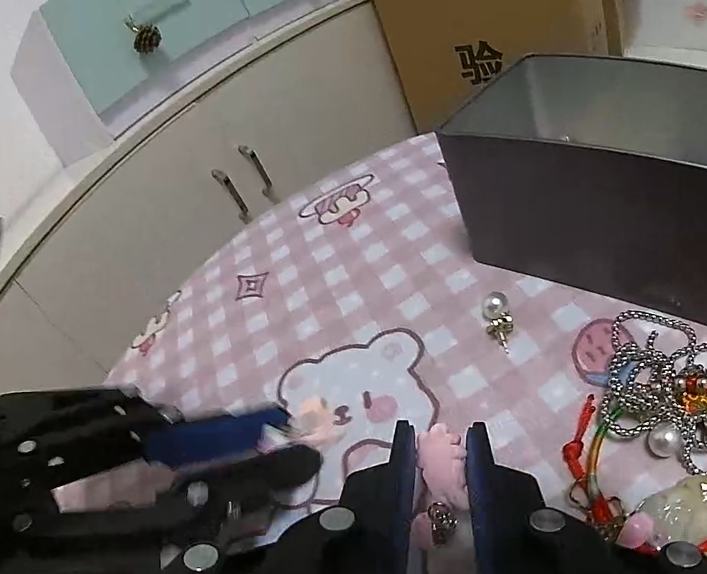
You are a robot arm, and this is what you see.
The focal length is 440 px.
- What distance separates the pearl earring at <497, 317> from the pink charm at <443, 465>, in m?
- 0.070 m
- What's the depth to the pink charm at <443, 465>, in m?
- 0.119 m
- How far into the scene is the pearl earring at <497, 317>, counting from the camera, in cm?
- 16.8 cm
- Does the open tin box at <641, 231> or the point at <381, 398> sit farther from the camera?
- the point at <381, 398>
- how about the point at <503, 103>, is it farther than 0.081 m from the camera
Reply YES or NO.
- YES
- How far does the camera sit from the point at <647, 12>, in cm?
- 98.8 cm
